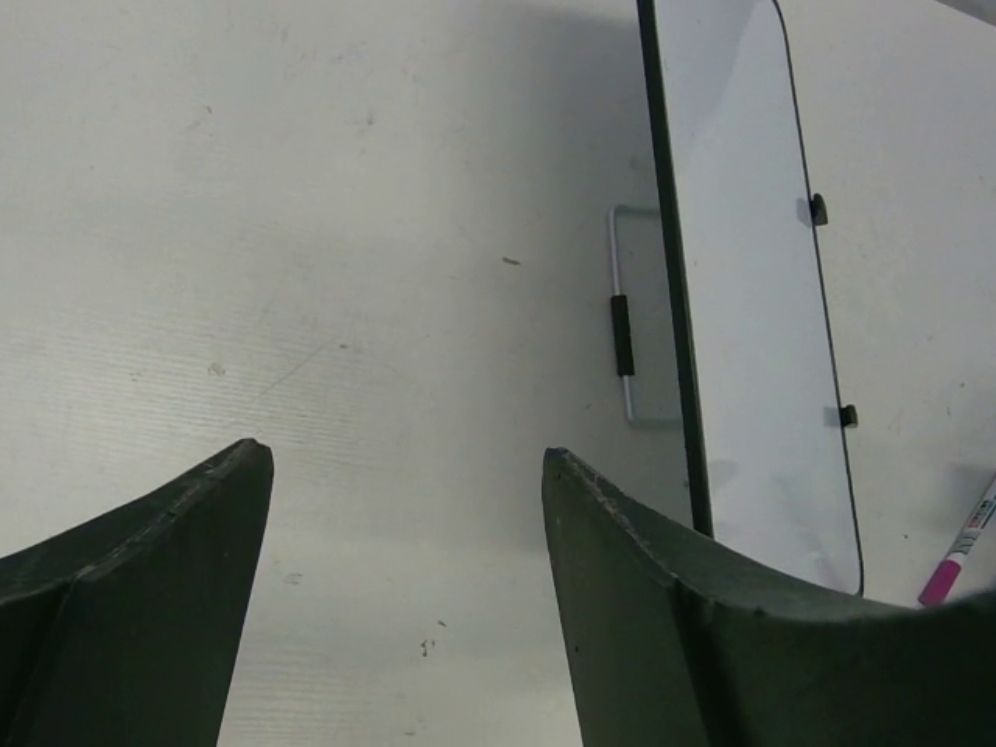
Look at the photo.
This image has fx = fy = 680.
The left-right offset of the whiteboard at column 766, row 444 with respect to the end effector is 19.0 cm right.
